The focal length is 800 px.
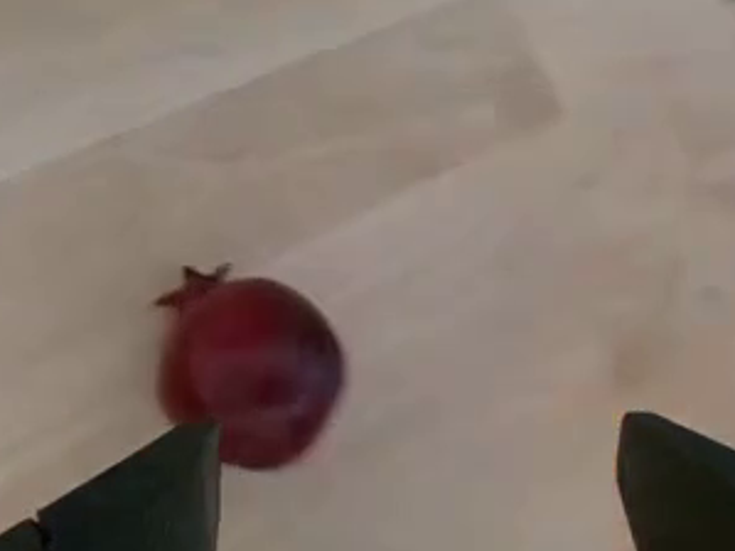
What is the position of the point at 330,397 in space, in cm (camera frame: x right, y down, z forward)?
(-0.9, 3.0, 19.2)

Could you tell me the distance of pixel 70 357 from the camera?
0.678ft

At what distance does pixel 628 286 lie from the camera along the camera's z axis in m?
0.272

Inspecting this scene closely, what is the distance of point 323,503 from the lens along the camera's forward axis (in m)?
0.228

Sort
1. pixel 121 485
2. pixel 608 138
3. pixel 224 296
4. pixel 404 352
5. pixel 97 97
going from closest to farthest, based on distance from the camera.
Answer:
pixel 121 485, pixel 224 296, pixel 97 97, pixel 404 352, pixel 608 138

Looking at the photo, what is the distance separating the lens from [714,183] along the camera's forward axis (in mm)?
288

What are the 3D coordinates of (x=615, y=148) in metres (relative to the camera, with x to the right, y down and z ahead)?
(0.084, -0.043, 0.274)

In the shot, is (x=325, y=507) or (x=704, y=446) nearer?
(x=704, y=446)

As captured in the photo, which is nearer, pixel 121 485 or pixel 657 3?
pixel 121 485

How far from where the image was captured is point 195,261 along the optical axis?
8.69 inches

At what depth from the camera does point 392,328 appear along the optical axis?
0.240 metres

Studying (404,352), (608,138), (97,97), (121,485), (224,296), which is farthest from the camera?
(608,138)

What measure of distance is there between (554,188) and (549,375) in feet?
0.200

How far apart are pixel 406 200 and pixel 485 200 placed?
0.027 m

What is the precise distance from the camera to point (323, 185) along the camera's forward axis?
0.773 ft

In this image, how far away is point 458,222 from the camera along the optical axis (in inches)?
9.87

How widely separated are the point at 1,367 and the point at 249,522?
0.258ft

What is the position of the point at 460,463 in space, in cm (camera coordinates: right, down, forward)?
(2.9, 5.8, 24.5)

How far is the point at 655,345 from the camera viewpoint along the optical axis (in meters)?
0.274

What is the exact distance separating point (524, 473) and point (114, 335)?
0.133 m

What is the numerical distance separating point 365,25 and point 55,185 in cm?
10.3

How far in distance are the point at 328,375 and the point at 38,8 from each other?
125mm

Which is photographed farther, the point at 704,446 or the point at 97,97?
the point at 97,97
